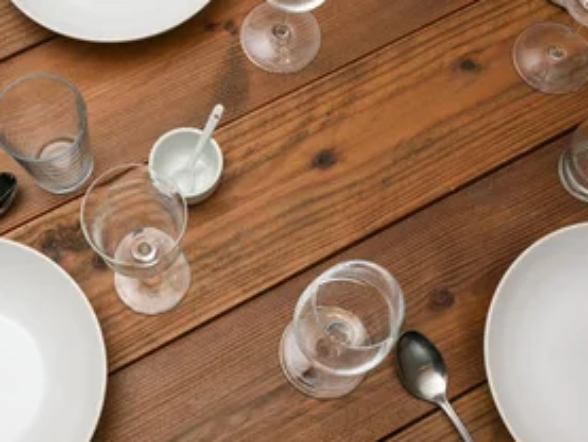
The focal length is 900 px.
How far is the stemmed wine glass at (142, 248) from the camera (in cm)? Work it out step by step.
Opposite edges: (138, 163), (139, 314)
Actual size ≈ 17.8 cm
Apparent size = √((139 - 138)² + (314 - 163)²) = 151 px
Distance = focal length × actual size / apparent size = 900 × 17.8 / 151 = 106.1 cm
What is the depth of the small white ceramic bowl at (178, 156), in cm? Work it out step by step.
Opposite edges: (157, 138), (216, 187)
Actual size ≈ 9.5 cm
Apparent size = √((216 - 157)² + (187 - 138)²) = 77 px
Distance = focal length × actual size / apparent size = 900 × 9.5 / 77 = 111.0 cm
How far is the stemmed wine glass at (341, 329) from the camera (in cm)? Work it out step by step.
Opposite edges: (393, 274), (288, 380)
Actual size ≈ 16.9 cm
Apparent size = √((393 - 288)² + (380 - 274)²) = 149 px
Distance = focal length × actual size / apparent size = 900 × 16.9 / 149 = 102.1 cm
